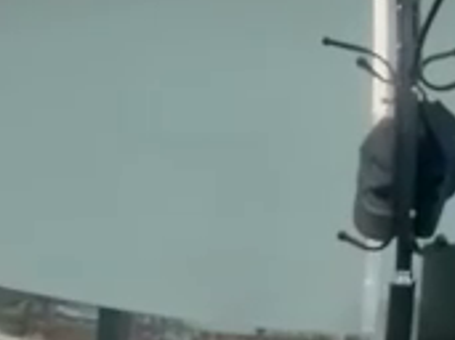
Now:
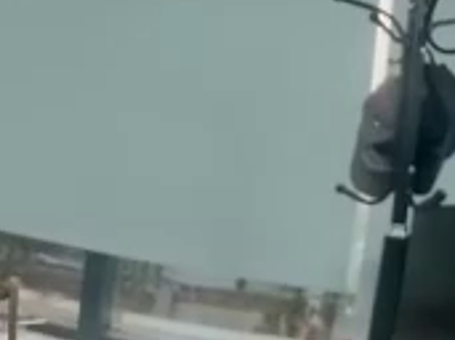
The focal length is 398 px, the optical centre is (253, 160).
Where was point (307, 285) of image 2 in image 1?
[328, 329]
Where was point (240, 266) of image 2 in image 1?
[257, 315]
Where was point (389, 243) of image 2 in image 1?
[395, 290]
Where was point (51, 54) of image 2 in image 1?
[55, 114]
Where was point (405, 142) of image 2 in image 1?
[404, 185]
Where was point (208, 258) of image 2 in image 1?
[220, 309]
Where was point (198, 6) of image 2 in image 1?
[194, 58]
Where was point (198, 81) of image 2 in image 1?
[199, 132]
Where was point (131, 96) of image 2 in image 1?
[135, 152]
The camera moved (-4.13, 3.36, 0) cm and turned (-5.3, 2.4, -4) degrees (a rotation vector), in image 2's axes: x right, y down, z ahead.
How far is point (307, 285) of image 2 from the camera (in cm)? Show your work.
Match in image 1: (328, 329)
Lens distortion: too large to triangulate
Depth by eye ~ 119.9 cm
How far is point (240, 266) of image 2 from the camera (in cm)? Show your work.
Match in image 1: (257, 315)
Lens distortion: too large to triangulate
Depth by eye ~ 119.6 cm
